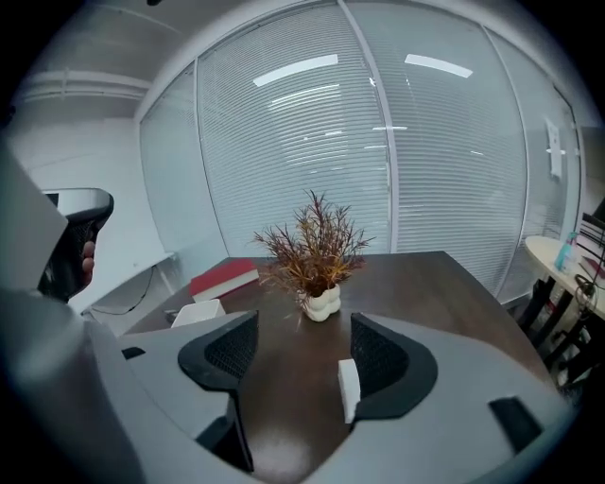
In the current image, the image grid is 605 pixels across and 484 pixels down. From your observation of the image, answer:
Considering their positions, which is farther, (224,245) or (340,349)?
(224,245)

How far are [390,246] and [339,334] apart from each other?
59.6 centimetres

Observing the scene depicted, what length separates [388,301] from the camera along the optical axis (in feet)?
1.10

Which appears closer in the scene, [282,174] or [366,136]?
[366,136]

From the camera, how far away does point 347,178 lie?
61.1 cm

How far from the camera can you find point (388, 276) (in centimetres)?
43.4

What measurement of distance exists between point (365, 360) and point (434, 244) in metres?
0.85

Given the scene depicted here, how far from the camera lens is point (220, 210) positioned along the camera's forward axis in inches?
33.58

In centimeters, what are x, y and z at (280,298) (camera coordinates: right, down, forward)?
(-7.4, 17.5, 42.3)

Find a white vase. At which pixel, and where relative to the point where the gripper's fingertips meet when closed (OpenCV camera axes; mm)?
(318,301), offset (37, 74, 187)

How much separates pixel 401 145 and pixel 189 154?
4.161 ft

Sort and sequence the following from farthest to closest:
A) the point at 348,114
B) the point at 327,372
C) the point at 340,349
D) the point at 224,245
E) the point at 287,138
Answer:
the point at 224,245
the point at 287,138
the point at 348,114
the point at 340,349
the point at 327,372

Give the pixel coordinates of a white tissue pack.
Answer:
[348, 389]

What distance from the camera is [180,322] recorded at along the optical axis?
0.28 meters

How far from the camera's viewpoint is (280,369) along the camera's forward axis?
0.716 ft

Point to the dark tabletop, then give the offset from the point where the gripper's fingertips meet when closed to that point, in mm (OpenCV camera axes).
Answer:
(426, 283), offset (387, 75, 248)

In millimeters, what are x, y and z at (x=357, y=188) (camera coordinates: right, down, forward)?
(249, -248, 617)

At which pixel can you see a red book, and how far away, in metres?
(225, 279), 0.481 metres

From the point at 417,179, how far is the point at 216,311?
2.896 feet

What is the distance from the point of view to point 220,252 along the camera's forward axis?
975mm

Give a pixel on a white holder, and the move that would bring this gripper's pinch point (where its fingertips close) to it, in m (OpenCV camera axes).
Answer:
(197, 311), offset (-0.305, 0.150, 0.228)

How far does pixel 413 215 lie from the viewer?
0.59 meters
